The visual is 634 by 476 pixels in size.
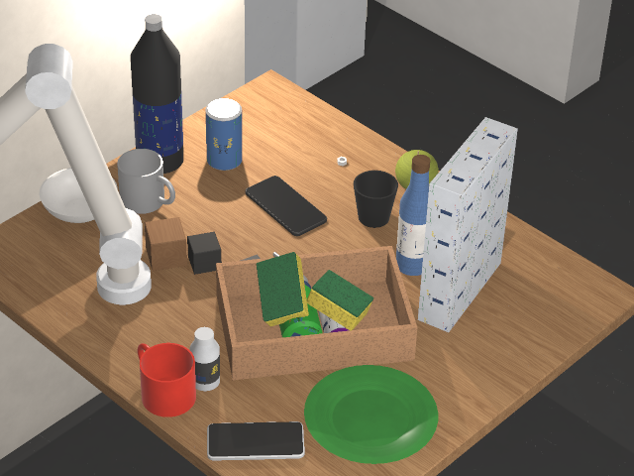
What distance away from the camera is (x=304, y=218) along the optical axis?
3.045m

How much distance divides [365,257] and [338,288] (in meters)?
0.124

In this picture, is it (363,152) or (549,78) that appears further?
(549,78)

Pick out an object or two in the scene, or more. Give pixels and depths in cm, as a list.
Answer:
- mug (143, 180): 300.9 cm
- cube (165, 244): 291.1 cm

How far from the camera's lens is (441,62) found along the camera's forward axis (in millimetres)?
4604

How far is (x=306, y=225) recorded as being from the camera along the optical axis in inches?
119.35

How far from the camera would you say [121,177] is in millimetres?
3022

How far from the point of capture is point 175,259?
9.642ft

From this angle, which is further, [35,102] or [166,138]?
[166,138]

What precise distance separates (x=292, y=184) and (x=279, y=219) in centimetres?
11.0

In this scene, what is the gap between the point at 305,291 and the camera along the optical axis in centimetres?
282.2

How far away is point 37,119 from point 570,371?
1.339m

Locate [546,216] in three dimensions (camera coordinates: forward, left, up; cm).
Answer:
(413.4, -55.4, 5.1)

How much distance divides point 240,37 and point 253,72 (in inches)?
34.11

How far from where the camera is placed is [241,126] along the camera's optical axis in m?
3.112

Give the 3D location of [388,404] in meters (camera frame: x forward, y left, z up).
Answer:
(2.717, -0.114, -0.263)

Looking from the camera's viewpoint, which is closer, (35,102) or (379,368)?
(35,102)

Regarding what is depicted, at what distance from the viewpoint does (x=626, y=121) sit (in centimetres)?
442.7
